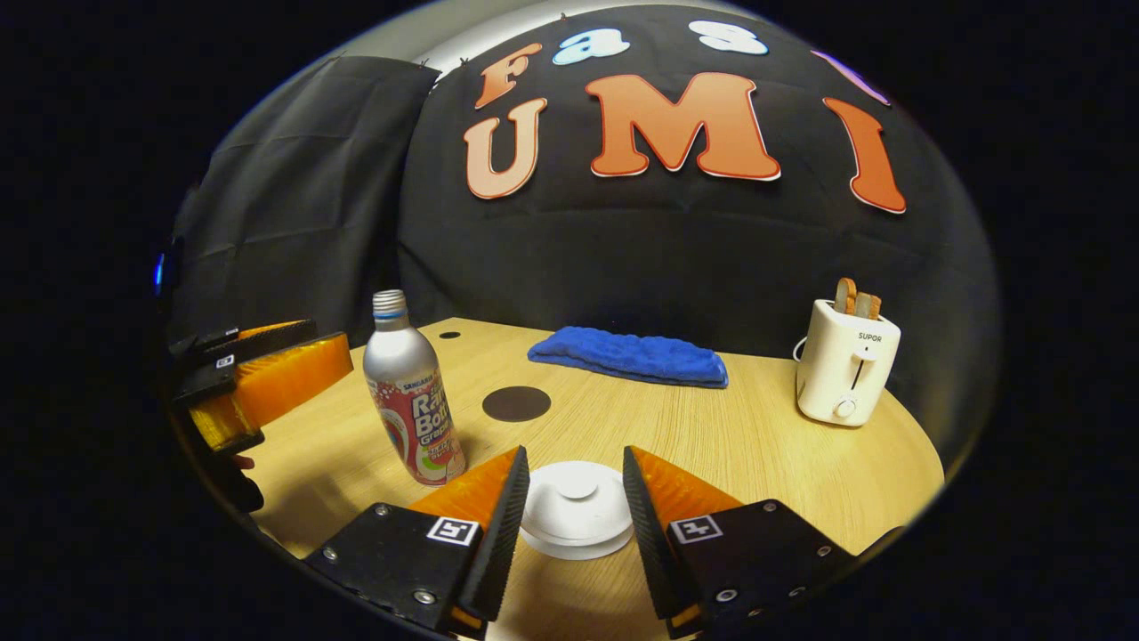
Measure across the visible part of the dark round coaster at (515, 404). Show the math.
True size ≈ 9.5 cm
Edges: (482, 403), (551, 403)
Apparent size = 551 − 482 = 69 px
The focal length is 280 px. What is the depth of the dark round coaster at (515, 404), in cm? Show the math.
Depth = focal length × true size / apparent size = 280 × 9.5 / 69 = 38.6 cm
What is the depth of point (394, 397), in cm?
17.0
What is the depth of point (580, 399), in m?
0.390
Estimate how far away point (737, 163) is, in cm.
35.9
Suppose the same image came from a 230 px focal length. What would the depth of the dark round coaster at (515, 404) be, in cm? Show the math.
Depth = focal length × true size / apparent size = 230 × 9.5 / 69 = 31.7 cm
